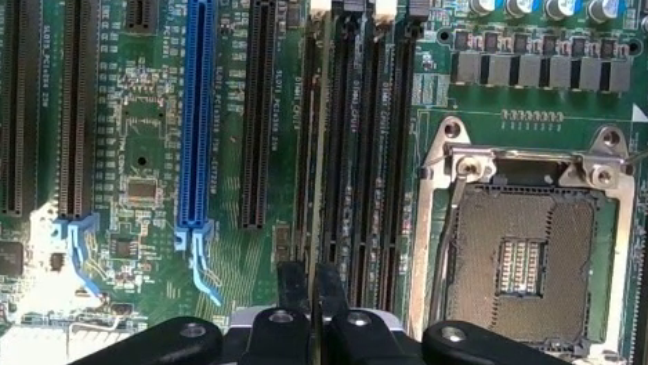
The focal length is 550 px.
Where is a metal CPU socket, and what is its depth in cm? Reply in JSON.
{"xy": [527, 259], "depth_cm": 18.9}
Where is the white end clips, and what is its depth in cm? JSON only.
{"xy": [321, 2], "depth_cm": 16.9}
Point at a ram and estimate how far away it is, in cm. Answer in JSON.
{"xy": [310, 147], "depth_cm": 18.6}
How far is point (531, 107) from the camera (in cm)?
18.7
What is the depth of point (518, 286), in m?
0.19
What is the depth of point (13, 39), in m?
0.18
